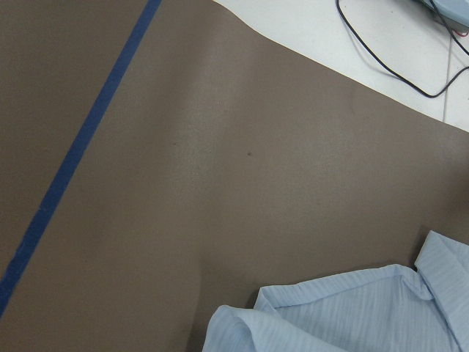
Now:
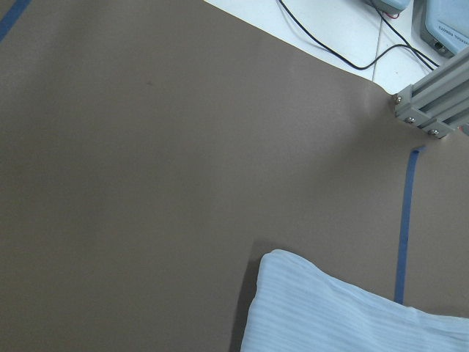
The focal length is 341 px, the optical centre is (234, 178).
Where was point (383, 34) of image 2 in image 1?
[453, 55]
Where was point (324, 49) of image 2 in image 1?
[395, 77]
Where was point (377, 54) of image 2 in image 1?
[447, 79]
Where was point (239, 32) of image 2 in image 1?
[332, 85]
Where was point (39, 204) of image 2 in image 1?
[157, 302]
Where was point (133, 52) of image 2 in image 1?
[231, 119]
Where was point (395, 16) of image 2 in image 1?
[464, 34]
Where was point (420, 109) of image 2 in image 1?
out of view
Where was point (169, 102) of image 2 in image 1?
[271, 173]
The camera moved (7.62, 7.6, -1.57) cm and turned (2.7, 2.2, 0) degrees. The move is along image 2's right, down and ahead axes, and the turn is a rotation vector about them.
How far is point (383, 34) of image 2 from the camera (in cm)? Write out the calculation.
Match in image 1: (453, 55)
Lens distortion: small
Without the rotation = (453, 55) rotated by (-2.7, -2.2, 0) degrees = (432, 75)
Disparity in x = 432 - 383 = 49 px
Pixels from centre = 432 - 234 = 198 px
Depth = (focal length * move right - pixels from centre * move ahead) / disparity = (341 * 7.62 - 198 * (-1.57)) / 49 = (2598.42 - (-310.86)) / 49 = 2909.28 / 49 = 59.4 cm
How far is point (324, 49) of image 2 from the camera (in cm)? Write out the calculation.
Match in image 1: (395, 77)
Lens distortion: small
Without the rotation = (395, 77) rotated by (-2.7, -2.2, 0) degrees = (377, 96)
Disparity in x = 377 - 324 = 53 px
Pixels from centre = 377 - 234 = 143 px
Depth = (focal length * move right - pixels from centre * move ahead) / disparity = (341 * 7.62 - 143 * (-1.57)) / 53 = (2598.42 - (-224.51)) / 53 = 2822.93 / 53 = 53.3 cm
